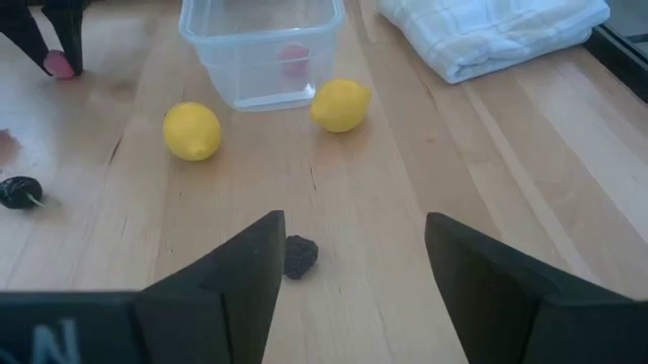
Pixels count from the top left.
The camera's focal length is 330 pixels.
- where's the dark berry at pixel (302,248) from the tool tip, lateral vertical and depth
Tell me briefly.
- That's 25 mm to the left, 57 mm down and 86 mm forward.
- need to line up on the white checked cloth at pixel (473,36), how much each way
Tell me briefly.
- You'd go 128 mm to the right and 75 mm up.
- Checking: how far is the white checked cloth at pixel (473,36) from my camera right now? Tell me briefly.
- Approximately 307 mm.
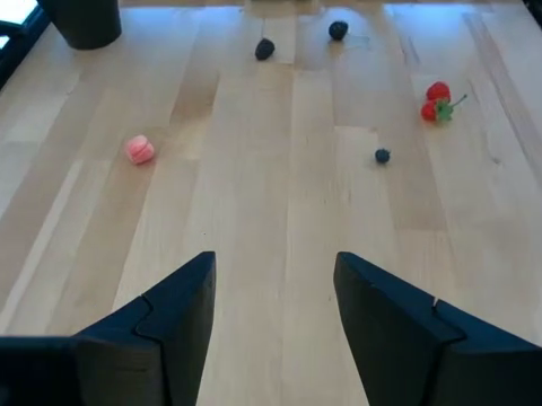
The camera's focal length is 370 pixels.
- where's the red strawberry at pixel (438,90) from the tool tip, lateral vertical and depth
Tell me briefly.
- That's 203 mm to the right, 39 mm up and 326 mm forward.
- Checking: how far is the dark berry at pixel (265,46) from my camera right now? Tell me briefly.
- Approximately 477 mm.
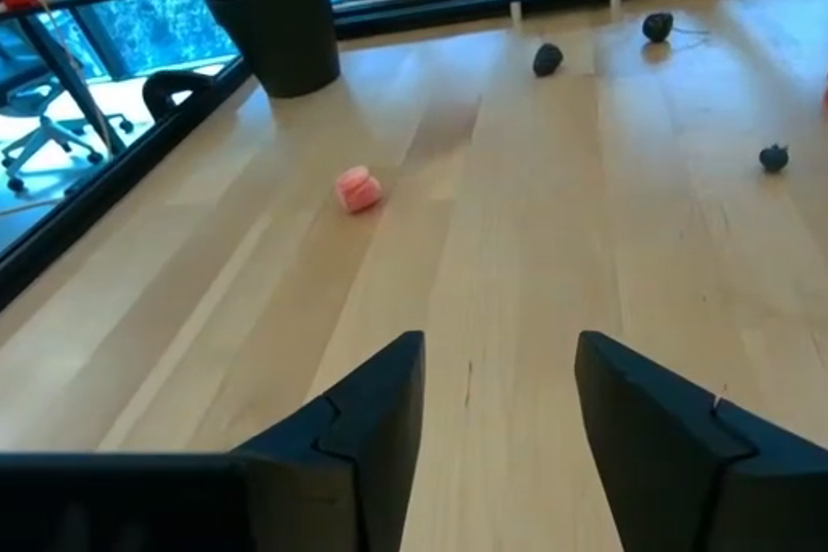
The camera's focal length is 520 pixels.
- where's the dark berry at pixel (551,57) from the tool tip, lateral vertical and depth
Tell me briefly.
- That's 70 mm to the right, 72 mm up and 389 mm forward.
